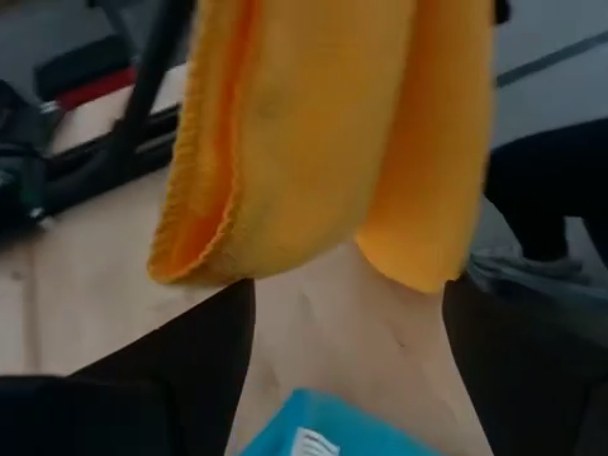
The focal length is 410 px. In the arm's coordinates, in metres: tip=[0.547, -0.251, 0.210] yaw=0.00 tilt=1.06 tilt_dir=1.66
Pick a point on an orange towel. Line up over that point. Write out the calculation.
Orange towel: at (333, 145)
Going straight down, the gripper lands: below the image
Offset right in the image: about -0.002 m
Offset up in the image: about 0.029 m
Image right, in the arm's axes = (cos(yaw), sin(yaw)) = (cos(0.00), sin(0.00)) = (1.000, 0.000)
Image up, in the arm's axes = (-sin(yaw), cos(yaw)) = (0.000, 1.000)
Move = offset right * image right + offset up * image up = -0.002 * (1.000, 0.000) + 0.029 * (0.000, 1.000) = (-0.002, 0.029) m
Target = tip + move = (0.547, -0.251) + (-0.002, 0.029) = (0.545, -0.222) m
Length of the move = sqrt((-0.002)^2 + 0.029^2) = 0.029 m
Lined up before the move (within 0.02 m)? 0.029 >= 0.02, so no
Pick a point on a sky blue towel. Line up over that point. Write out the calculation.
Sky blue towel: at (319, 426)
Going straight down, the gripper lands: below the image
Offset right in the image: about -0.042 m
Offset up in the image: about 0.019 m
Image right, in the arm's axes = (cos(yaw), sin(yaw)) = (cos(0.00), sin(0.00)) = (1.000, 0.000)
Image up, in the arm's axes = (-sin(yaw), cos(yaw)) = (0.000, 1.000)
Move = offset right * image right + offset up * image up = -0.042 * (1.000, 0.000) + 0.019 * (0.000, 1.000) = (-0.042, 0.019) m
Target = tip + move = (0.547, -0.251) + (-0.042, 0.019) = (0.505, -0.232) m
Length of the move = sqrt((-0.042)^2 + 0.019^2) = 0.046 m
Lined up before the move (within 0.02 m)? 0.046 >= 0.02, so no
